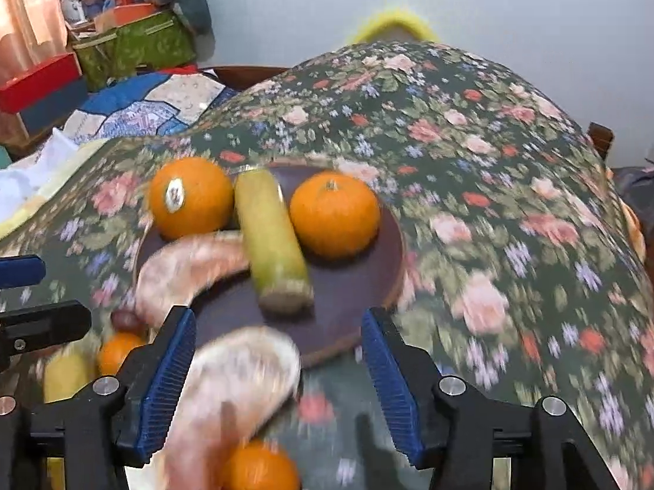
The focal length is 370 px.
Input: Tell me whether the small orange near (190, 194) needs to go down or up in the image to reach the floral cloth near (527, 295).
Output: down
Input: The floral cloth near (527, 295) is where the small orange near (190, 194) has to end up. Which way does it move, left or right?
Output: right
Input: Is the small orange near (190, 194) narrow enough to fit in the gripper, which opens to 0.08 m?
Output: yes
